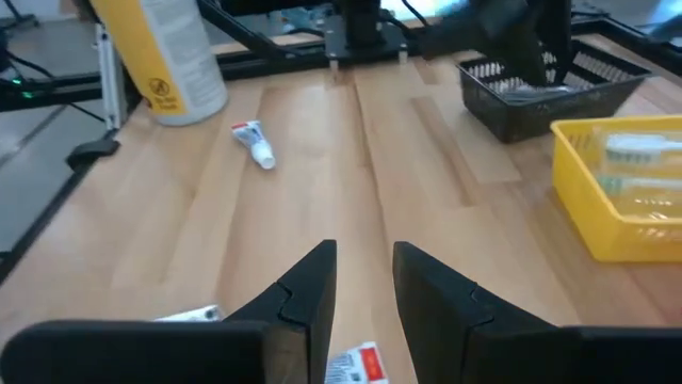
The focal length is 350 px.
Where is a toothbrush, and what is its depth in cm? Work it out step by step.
Location: (631, 148)
Opposite edges: (643, 163), (644, 134)
Apparent size = √((644 − 643)² + (163 − 134)²) = 29 px
Real size ≈ 2.2 cm
Depth = focal length × real size ÷ apparent size = 350 × 2.2 ÷ 29 = 26.6 cm
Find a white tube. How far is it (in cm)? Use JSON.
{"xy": [247, 132], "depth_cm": 39.8}
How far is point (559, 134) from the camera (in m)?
0.267
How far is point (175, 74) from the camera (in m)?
0.413
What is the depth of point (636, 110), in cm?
37.6
